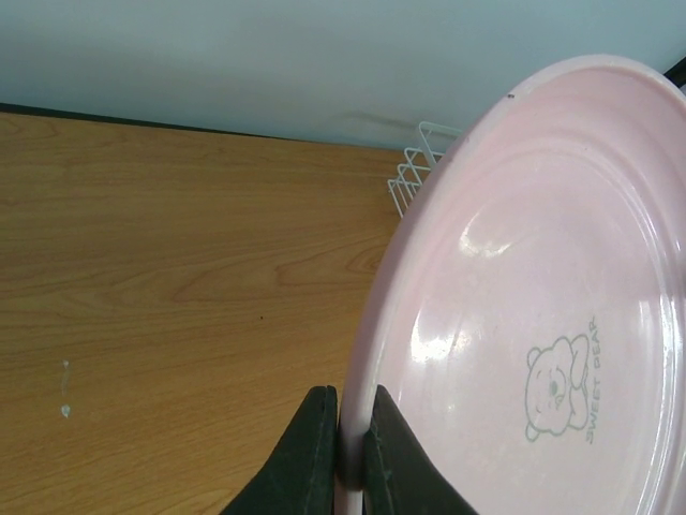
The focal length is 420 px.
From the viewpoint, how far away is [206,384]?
1.148 feet

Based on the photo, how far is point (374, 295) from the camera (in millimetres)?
78

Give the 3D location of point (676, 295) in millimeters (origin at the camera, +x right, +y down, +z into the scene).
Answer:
(141, 15, 173)

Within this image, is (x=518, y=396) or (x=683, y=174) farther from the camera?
(x=683, y=174)

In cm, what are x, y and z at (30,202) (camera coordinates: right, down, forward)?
(-26.6, -4.9, 35.7)

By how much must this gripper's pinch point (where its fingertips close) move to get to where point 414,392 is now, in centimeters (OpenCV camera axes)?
(1.8, 0.0, 1.4)

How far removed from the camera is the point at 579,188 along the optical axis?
0.455 ft

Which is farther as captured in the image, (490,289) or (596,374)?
(596,374)

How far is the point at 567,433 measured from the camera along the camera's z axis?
142mm

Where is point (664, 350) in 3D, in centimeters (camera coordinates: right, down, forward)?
(13.6, 3.8, 17.3)

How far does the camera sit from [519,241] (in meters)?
0.129

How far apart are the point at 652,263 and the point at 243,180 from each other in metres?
0.408

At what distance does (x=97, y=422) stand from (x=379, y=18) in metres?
0.473

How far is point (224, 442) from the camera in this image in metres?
0.333

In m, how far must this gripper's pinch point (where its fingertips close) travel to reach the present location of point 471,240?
0.059

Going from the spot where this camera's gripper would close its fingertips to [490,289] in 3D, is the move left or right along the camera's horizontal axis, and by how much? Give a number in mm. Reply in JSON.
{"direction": "right", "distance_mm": 43}

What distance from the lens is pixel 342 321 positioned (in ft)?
1.477

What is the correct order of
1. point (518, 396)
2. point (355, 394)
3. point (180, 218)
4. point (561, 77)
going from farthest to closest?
1. point (180, 218)
2. point (518, 396)
3. point (561, 77)
4. point (355, 394)

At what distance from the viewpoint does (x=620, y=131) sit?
0.442 ft

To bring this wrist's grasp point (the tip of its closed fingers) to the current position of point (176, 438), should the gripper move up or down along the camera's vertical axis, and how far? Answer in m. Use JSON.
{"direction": "down", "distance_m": 0.102}

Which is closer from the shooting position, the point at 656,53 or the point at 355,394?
the point at 355,394

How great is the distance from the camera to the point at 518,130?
0.115 m

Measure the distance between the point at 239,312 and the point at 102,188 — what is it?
0.176 m

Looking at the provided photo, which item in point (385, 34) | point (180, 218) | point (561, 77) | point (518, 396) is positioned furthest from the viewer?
point (385, 34)

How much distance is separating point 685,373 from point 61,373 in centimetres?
37.6

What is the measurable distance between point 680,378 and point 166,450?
12.58 inches

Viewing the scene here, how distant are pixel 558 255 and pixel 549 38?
22.56 inches
